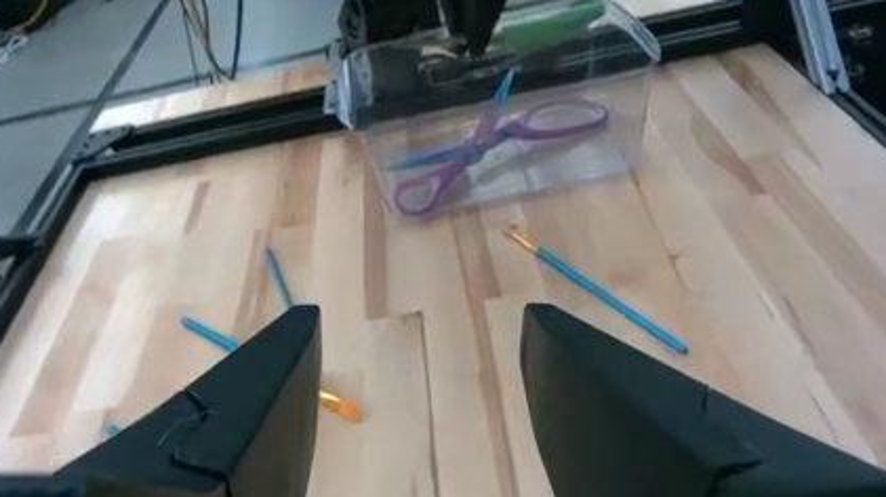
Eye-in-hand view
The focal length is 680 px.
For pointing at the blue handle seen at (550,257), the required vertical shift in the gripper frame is down.
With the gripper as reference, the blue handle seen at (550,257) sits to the right.
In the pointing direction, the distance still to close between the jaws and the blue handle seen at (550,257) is 364mm.
